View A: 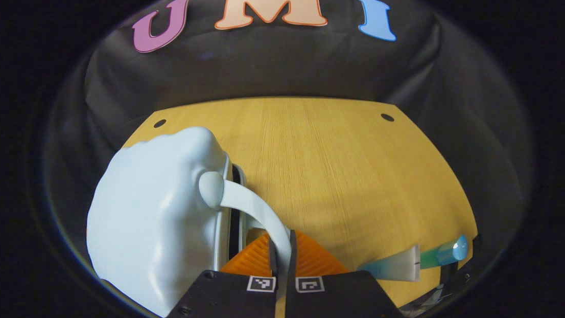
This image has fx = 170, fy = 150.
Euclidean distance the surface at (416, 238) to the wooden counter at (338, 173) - 8.8 inches.
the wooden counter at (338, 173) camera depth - 12.2 inches.
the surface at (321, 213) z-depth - 9.8 inches.
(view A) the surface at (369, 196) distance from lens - 10.5 inches.
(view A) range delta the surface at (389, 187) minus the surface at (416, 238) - 3.4 inches.
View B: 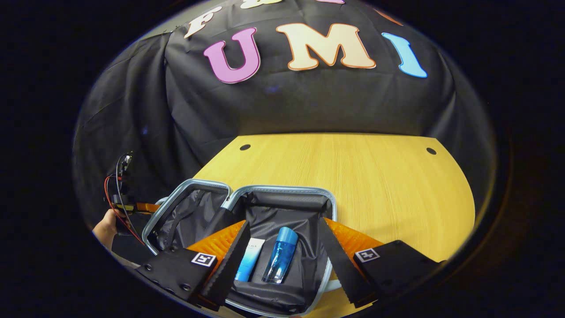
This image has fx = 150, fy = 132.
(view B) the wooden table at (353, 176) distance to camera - 15.4 inches.
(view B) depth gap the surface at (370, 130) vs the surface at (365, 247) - 19.4 inches.
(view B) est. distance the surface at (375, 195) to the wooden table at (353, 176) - 3.9 inches.
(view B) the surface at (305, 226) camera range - 11.3 inches.
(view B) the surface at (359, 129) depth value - 22.7 inches.
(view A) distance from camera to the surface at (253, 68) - 18.6 inches.
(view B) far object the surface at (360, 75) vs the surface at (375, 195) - The surface at (360, 75).
